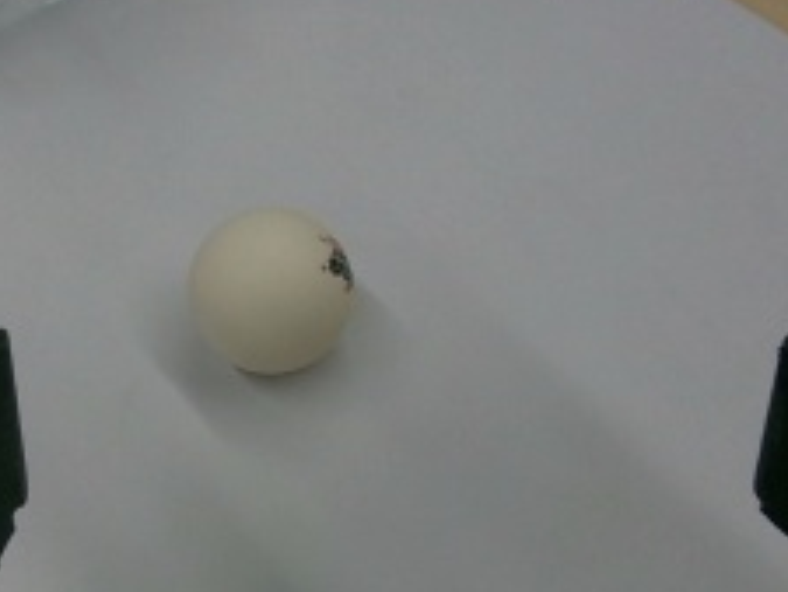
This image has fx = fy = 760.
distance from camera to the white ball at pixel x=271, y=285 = 6.7 inches
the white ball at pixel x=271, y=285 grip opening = 1.5 inches
